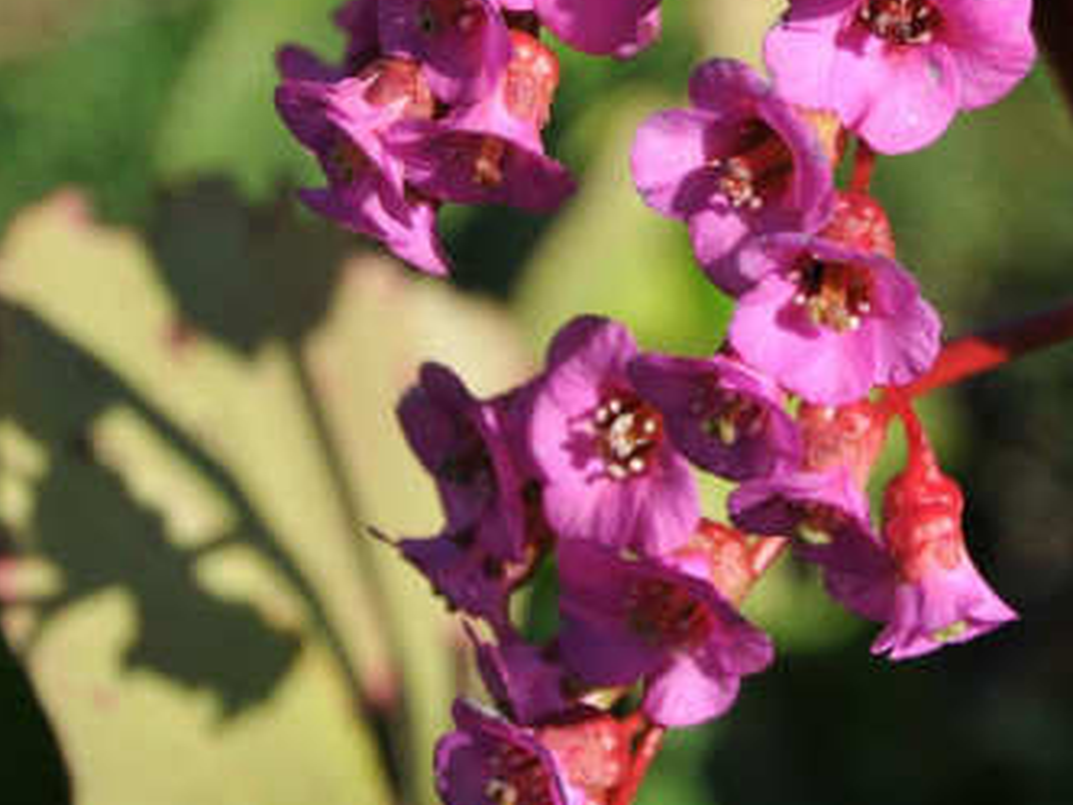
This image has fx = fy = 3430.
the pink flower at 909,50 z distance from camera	27.8 centimeters
